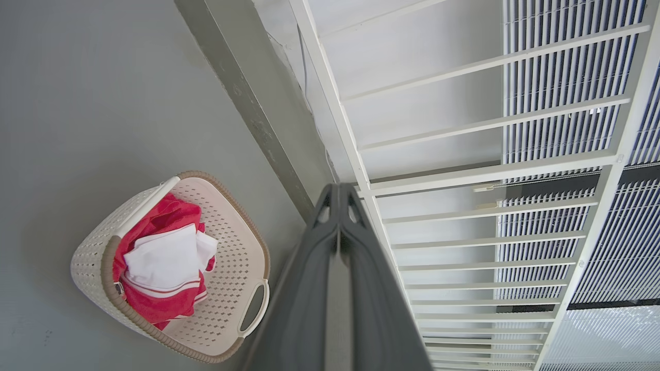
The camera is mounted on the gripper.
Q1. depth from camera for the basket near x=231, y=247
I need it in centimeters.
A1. Around 52.9 centimeters.

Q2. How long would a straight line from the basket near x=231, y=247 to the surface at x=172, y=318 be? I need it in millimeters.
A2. My estimate is 160 millimeters.

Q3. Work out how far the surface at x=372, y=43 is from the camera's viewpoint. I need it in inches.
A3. Somewhere near 35.0 inches.

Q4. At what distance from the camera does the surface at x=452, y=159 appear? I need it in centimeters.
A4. Estimated at 108.6 centimeters.

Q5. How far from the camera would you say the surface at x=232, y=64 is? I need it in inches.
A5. It's 25.0 inches away.

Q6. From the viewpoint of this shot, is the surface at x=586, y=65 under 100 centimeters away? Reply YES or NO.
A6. YES.

